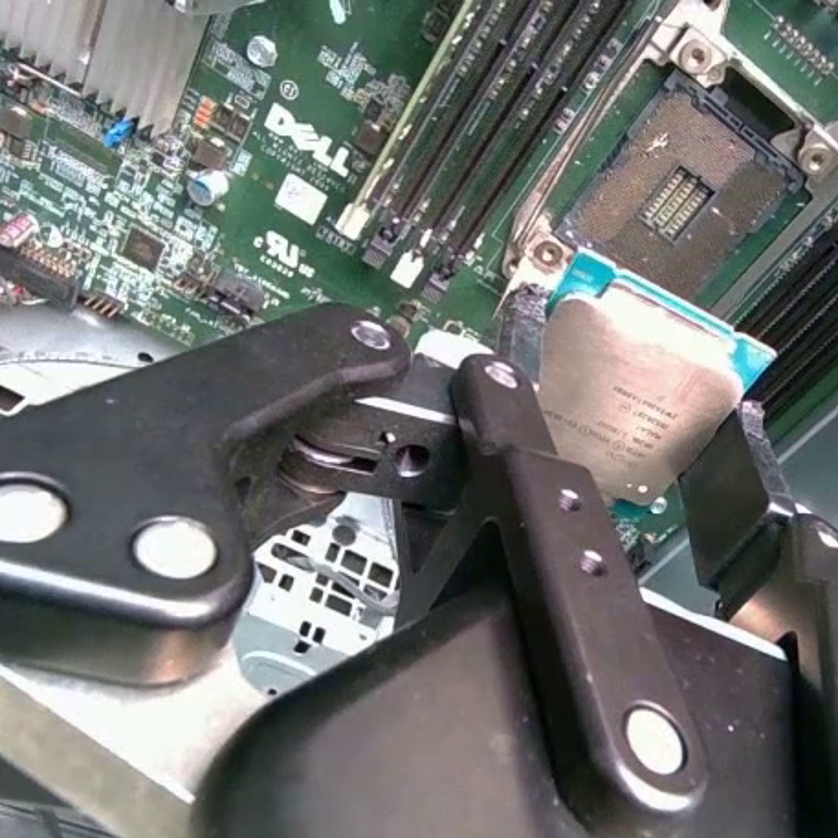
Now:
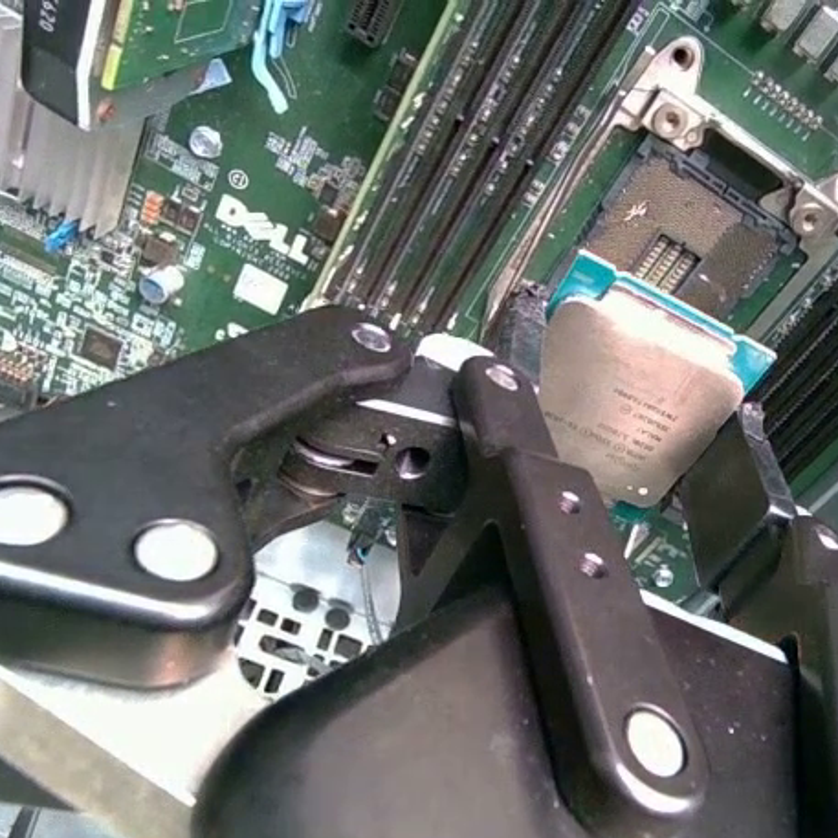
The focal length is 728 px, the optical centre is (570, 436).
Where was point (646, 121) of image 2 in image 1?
[673, 56]
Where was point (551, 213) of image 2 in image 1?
[579, 140]
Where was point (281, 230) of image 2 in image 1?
[325, 142]
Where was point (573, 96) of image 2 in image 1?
[607, 29]
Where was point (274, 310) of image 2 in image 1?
[311, 221]
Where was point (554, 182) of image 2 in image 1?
[584, 110]
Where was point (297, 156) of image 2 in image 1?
[347, 71]
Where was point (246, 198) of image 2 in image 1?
[295, 109]
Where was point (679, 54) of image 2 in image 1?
out of view
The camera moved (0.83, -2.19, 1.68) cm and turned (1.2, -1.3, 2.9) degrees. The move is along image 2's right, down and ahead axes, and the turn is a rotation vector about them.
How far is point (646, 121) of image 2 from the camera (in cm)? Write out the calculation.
Same point in image 1: (673, 56)
Lens distortion: small
Corrected for the turn = (673, 56) rotated by (-1.2, 1.3, -2.9) degrees = (670, 69)
Parallax in y = 69 − 121 = -52 px
Pixels from centre = 69 − 436 = -367 px
Depth = (focal length × move down − pixels from centre × move ahead) / parallax = (728 × (-2.19) − (-367) × 1.68) / (-52) = (-1594.32 − (-616.56)) / (-52) = -977.76 / (-52) = 18.8 cm
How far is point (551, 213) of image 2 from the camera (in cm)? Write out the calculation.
Same point in image 1: (579, 140)
Lens distortion: small
Corrected for the turn = (579, 140) rotated by (-1.2, 1.3, -2.9) degrees = (581, 157)
Parallax in y = 157 − 213 = -56 px
Pixels from centre = 157 − 436 = -279 px
Depth = (focal length × move down − pixels from centre × move ahead) / parallax = (728 × (-2.19) − (-279) × 1.68) / (-56) = (-1594.32 − (-468.72)) / (-56) = -1125.6 / (-56) = 20.1 cm
